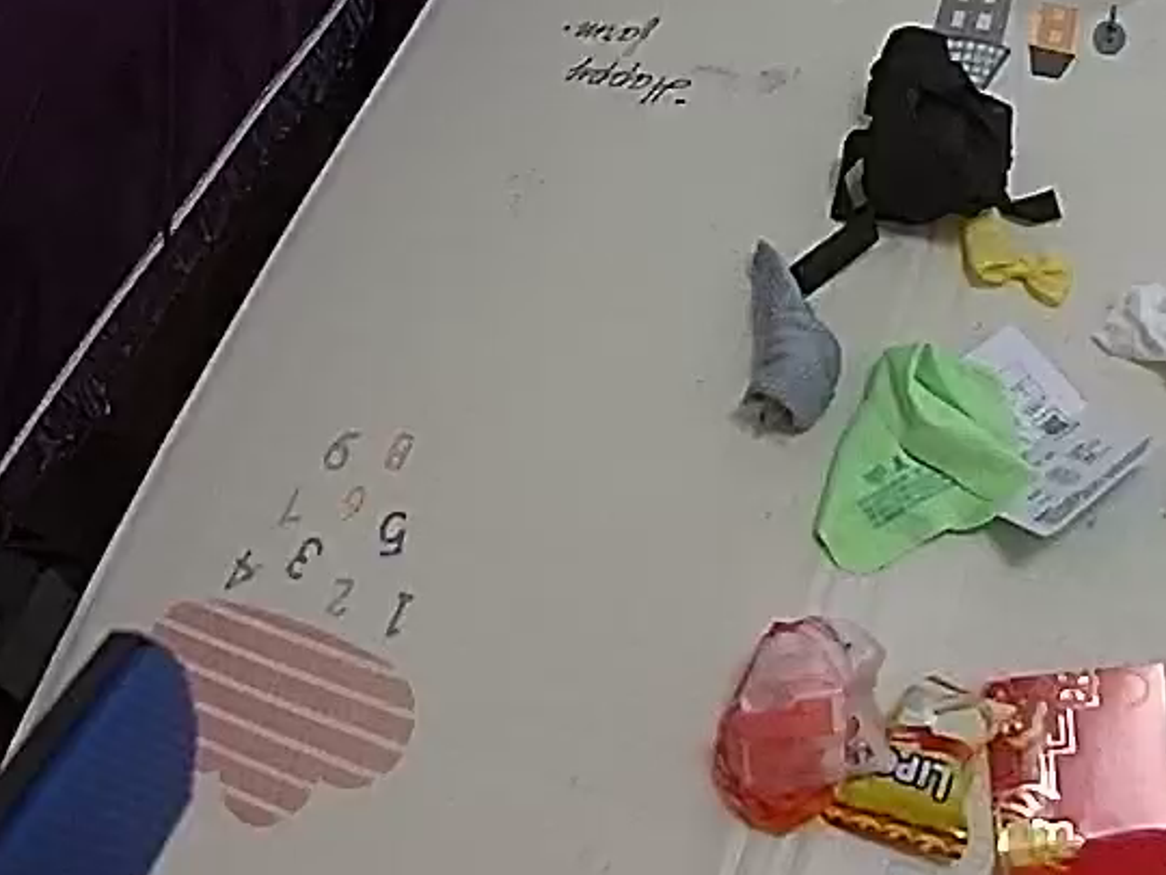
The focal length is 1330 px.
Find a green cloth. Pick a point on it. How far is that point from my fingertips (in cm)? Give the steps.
Where the fingertips would meet: at (723, 618), depth ≈ 13.1 cm
Green cloth: at (927, 454), depth ≈ 65.0 cm
Ahead = object depth - fingertip depth = 65.0 - 13.1 = 51.9 cm
Right of the fingertips ≈ 10.0 cm
Down from the fingertips ≈ 5.5 cm
Total distance = √(ahead² + right² + down²) = √(51.9² + 10.0² + 5.5²) = 53.1 cm
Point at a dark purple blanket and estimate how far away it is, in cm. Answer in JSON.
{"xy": [39, 55], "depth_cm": 69.1}
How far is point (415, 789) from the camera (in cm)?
58.2
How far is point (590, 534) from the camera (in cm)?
65.6
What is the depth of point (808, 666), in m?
0.552
